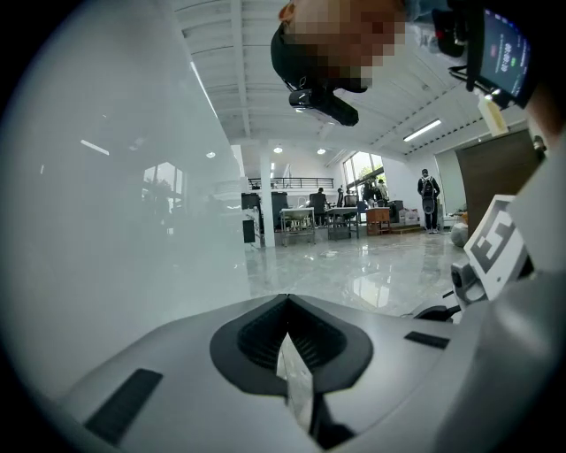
The actual distance between the spot at (257, 220) and the spot at (271, 237) is close to 0.63 metres.
In this image, the depth of the spot at (340, 134) is roughly 3.18 metres.
The direct distance between the spot at (323, 206) and the spot at (281, 141) works out to 2.09 metres.
